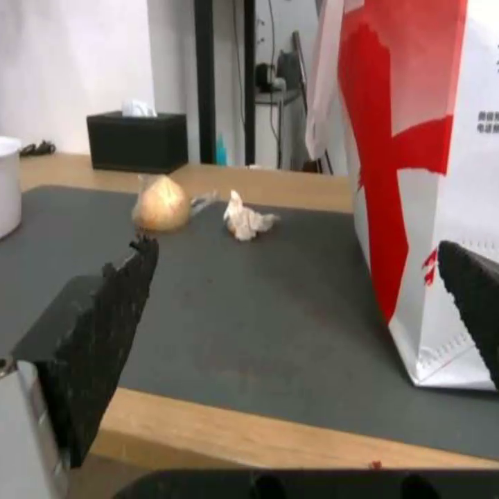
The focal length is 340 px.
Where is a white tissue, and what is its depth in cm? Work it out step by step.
Position in the image: (244, 222)
Edges: (226, 209), (265, 232)
Size in pixels = sqrt((265 - 226)**2 + (232 - 209)**2) = 45 px
Actual size ~ 6.4 cm
Distance = focal length * actual size / size in pixels = 340 * 6.4 / 45 = 48.4 cm
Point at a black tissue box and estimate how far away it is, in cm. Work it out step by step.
Position in the image: (145, 144)
Edges: (89, 139), (187, 144)
Size in pixels = sqrt((187 - 89)**2 + (144 - 139)**2) = 98 px
Actual size ~ 22.7 cm
Distance = focal length * actual size / size in pixels = 340 * 22.7 / 98 = 78.8 cm
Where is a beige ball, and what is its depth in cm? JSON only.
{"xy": [163, 203], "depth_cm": 50.7}
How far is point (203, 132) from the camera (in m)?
1.02
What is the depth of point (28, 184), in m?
0.71
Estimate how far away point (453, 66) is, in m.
0.23
